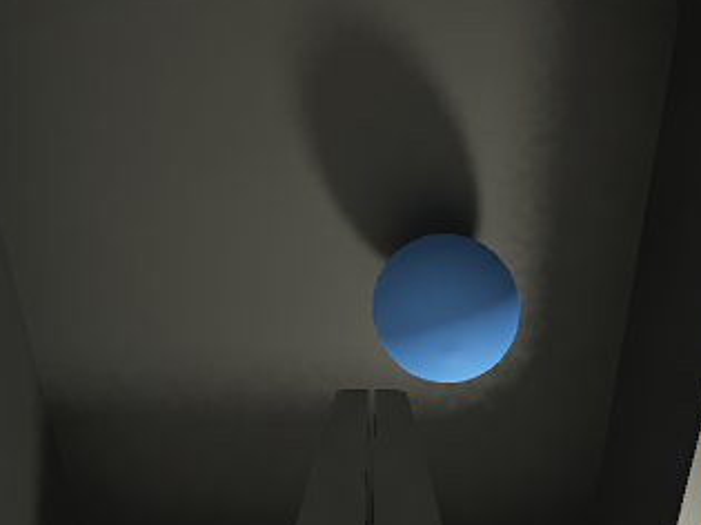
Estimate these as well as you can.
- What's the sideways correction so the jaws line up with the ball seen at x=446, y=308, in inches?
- Right: 0.7 in
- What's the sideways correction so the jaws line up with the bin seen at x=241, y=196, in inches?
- Left: 1.6 in
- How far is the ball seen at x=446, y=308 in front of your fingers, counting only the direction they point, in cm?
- 8.1 cm
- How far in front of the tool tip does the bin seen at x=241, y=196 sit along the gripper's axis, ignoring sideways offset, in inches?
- 4.7 in
